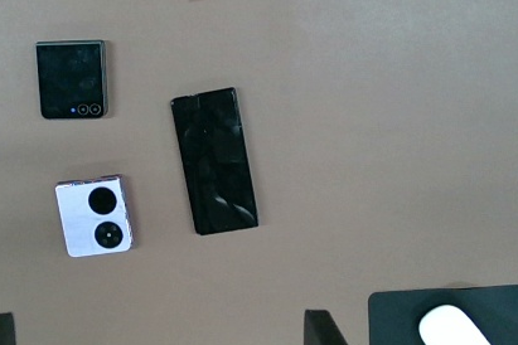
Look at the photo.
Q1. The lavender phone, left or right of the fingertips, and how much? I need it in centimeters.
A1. left by 9.8 cm

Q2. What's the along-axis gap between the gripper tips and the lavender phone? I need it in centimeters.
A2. roughly 37.8 cm

